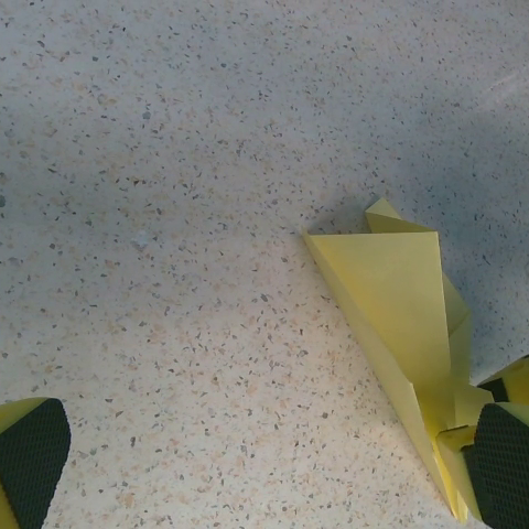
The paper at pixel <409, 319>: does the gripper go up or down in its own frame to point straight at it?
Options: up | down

down

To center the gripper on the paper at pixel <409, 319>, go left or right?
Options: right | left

right

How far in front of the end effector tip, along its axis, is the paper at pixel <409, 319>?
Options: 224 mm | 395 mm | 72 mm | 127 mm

127 mm

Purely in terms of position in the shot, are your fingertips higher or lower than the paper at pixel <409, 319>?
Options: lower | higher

lower

